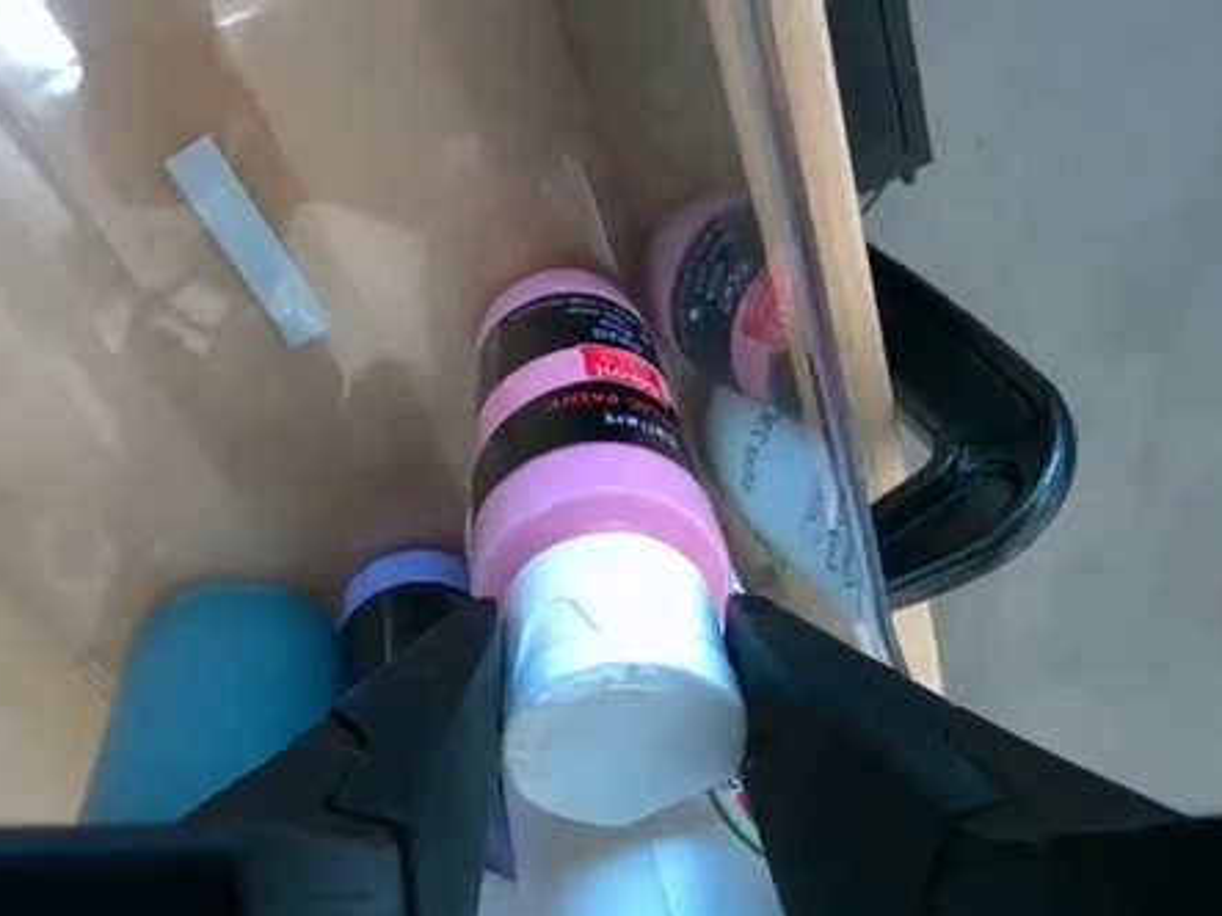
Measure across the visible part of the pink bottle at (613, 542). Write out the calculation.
Actual span ~ 2.9 cm
Endpoints: (472, 568), (716, 524)
Span in pixels = sqrt((716 - 472)**2 + (568 - 524)**2) = 248 px
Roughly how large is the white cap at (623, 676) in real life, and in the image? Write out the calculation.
Actual span ~ 3.1 cm
Endpoints: (623, 533), (623, 823)
Span in pixels = 823 - 533 = 290 px
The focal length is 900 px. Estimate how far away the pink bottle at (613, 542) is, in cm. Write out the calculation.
Distance = focal length * actual span / span in pixels = 900 * 2.9 / 248 = 10.5 cm
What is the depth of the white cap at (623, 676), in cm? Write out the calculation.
Distance = focal length * actual span / span in pixels = 900 * 3.1 / 290 = 9.6 cm
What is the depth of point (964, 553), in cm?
16.6
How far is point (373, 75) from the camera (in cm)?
14.5
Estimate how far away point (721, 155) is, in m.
0.156
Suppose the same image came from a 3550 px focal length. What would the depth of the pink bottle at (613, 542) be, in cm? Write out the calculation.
Distance = focal length * actual span / span in pixels = 3550 * 2.9 / 248 = 41.5 cm
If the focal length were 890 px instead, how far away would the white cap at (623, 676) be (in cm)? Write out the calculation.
Distance = focal length * actual span / span in pixels = 890 * 3.1 / 290 = 9.5 cm
